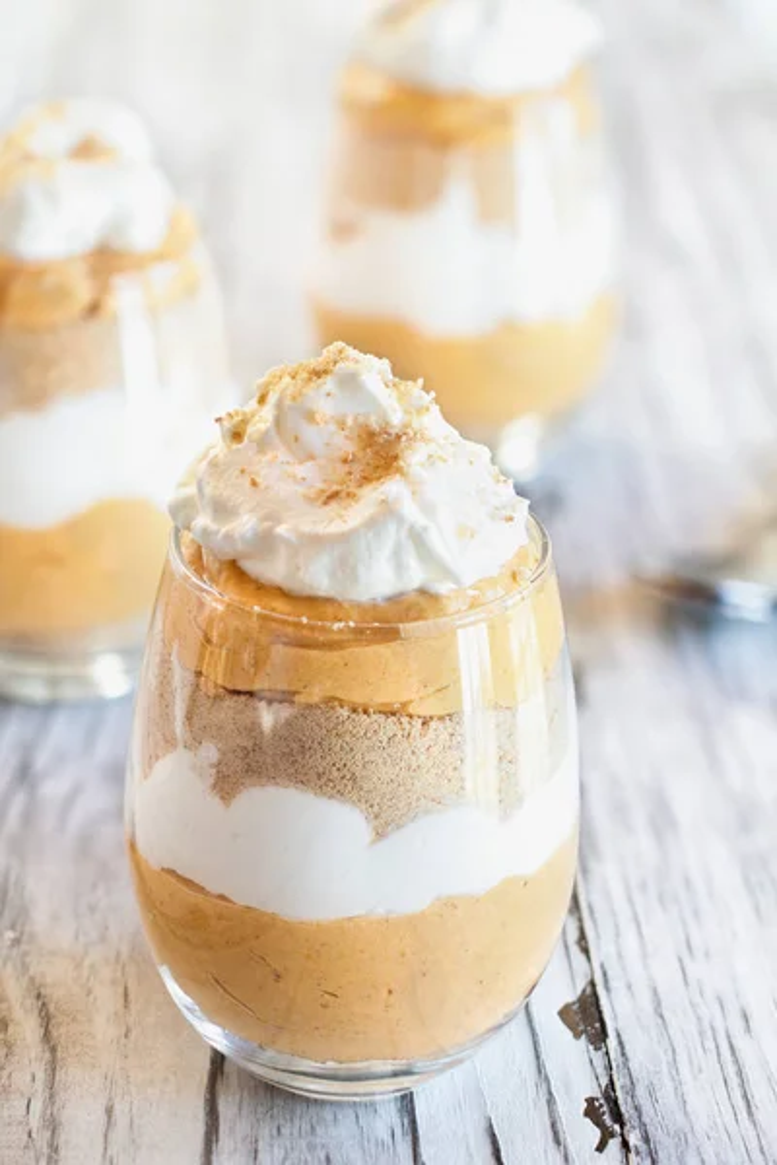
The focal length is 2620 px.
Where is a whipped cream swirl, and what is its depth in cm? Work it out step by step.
Pixel: (350, 488)
Edges: (199, 461), (525, 519)
Span in the image = √((525 − 199)² + (519 − 461)²) = 331 px
True span ≈ 6.1 cm
Distance = focal length × true span ÷ span in the image = 2620 × 6.1 ÷ 331 = 48.3 cm
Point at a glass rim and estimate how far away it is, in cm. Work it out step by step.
Pixel: (375, 626)
Edges: (197, 591), (546, 575)
Span in the image = √((546 − 197)² + (591 − 575)²) = 349 px
True span ≈ 6.2 cm
Distance = focal length × true span ÷ span in the image = 2620 × 6.2 ÷ 349 = 46.5 cm
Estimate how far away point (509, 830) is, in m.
0.48
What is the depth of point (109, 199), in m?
0.62
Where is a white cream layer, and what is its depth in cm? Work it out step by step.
Pixel: (337, 843)
Edges: (135, 835), (554, 851)
Span in the image = √((554 − 135)² + (851 − 835)²) = 419 px
True span ≈ 7.5 cm
Distance = focal length × true span ÷ span in the image = 2620 × 7.5 ÷ 419 = 46.9 cm
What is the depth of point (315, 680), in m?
0.46
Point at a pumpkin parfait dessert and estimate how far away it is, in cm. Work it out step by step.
Pixel: (350, 740)
Edges: (350, 350), (350, 1090)
Span in the image = 1090 − 350 = 740 px
True span ≈ 13.4 cm
Distance = focal length × true span ÷ span in the image = 2620 × 13.4 ÷ 740 = 47.4 cm
